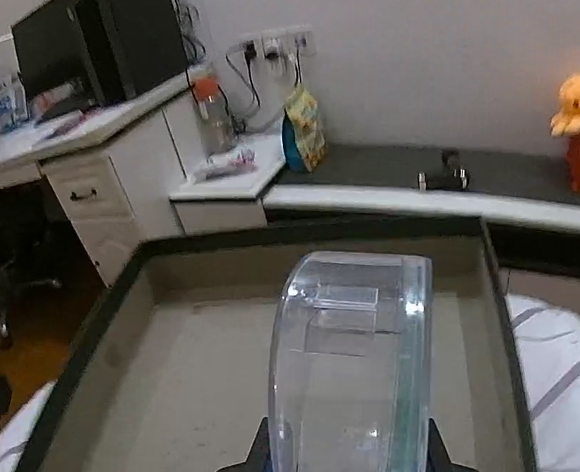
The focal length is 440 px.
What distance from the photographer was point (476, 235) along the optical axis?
299 millimetres

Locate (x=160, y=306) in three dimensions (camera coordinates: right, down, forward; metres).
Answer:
(-0.116, 0.059, 0.378)

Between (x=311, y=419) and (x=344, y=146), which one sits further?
(x=344, y=146)

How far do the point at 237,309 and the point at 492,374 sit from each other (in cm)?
20.2

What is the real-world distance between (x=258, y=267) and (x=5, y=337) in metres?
1.772

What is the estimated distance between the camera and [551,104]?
1048mm

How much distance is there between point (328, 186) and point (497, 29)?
25.34 inches

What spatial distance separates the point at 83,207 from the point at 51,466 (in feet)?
3.625

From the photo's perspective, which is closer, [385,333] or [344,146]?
[385,333]

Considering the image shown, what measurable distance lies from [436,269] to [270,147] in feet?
3.591

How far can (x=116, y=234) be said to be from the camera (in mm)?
1235

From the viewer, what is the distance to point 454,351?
0.268 meters

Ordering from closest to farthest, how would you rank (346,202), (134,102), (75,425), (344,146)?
(75,425), (346,202), (134,102), (344,146)

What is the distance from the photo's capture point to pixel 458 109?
3.881 ft

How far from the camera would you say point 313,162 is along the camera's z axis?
130.0 centimetres

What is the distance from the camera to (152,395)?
0.966 ft

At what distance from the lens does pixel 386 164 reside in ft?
3.989

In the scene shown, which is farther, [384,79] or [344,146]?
[344,146]

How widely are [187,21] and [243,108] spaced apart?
37.4 centimetres

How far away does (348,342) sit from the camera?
88mm

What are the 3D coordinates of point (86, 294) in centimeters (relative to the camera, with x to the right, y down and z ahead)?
(-89.1, 21.6, 177.3)

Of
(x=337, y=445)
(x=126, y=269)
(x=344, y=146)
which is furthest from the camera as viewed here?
(x=344, y=146)

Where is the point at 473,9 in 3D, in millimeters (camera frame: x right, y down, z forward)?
(458, -634, 1004)
